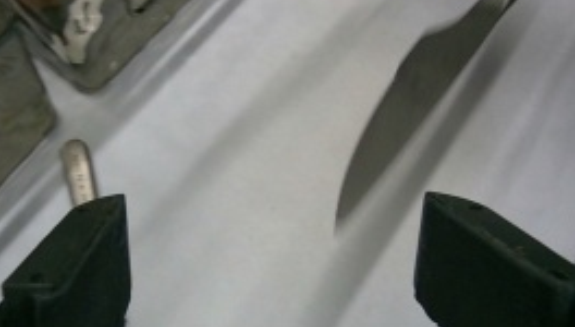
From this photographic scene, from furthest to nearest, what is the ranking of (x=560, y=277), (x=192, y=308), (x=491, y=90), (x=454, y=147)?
(x=491, y=90) > (x=454, y=147) > (x=192, y=308) > (x=560, y=277)

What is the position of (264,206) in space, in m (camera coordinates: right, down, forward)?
(-0.012, 0.021, 0.234)

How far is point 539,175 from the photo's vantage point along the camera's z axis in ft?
0.91

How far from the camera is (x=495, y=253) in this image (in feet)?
0.26

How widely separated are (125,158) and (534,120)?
0.23m

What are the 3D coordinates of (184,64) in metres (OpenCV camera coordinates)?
(-0.057, -0.054, 0.255)

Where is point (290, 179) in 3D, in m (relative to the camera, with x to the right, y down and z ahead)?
(0.001, 0.009, 0.242)

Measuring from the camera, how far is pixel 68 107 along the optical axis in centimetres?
23.0

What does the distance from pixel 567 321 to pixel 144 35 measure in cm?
22.5

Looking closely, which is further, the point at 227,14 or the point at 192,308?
the point at 227,14

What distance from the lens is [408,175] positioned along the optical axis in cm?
25.9

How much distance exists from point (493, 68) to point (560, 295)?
0.844 ft

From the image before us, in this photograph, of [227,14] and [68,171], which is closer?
[68,171]

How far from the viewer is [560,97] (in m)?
0.30

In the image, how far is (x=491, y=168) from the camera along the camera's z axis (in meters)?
0.27

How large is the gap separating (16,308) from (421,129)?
9.50 inches

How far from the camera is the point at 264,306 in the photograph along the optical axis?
0.705 feet

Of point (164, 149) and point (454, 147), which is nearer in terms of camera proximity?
point (164, 149)

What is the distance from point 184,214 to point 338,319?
8.8cm

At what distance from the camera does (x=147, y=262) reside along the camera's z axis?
21.0 centimetres

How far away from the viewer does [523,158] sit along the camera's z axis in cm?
27.9

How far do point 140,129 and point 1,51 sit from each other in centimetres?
8.4

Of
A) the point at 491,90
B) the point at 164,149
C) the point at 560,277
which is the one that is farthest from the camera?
the point at 491,90
